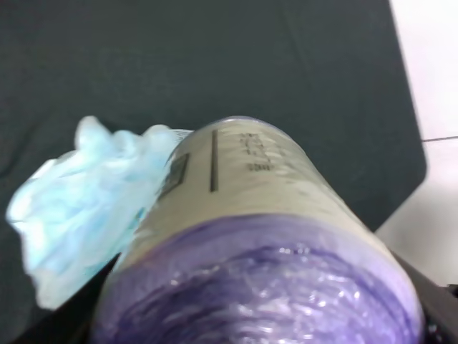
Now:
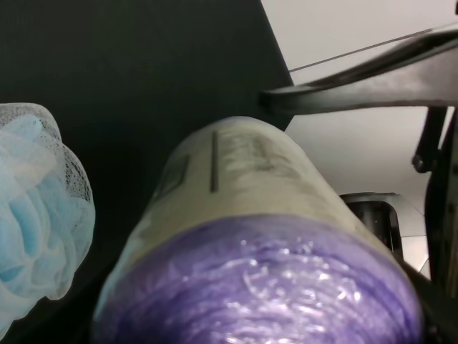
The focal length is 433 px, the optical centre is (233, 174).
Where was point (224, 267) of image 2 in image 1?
moved
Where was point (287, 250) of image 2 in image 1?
moved
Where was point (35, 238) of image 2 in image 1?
hidden
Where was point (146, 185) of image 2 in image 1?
hidden
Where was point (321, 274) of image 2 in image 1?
moved
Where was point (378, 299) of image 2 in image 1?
moved
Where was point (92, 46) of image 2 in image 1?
[240, 99]
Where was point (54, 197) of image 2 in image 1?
hidden
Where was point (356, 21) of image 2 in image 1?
out of view
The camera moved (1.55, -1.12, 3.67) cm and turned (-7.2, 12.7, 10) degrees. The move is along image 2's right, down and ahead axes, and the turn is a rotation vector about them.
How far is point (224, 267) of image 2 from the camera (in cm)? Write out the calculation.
Same point in image 1: it moved, so can't triangulate
Depth by eye ≈ 7.0 cm
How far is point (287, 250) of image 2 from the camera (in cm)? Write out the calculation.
Same point in image 1: it moved, so can't triangulate
Depth by eye ≈ 7.0 cm
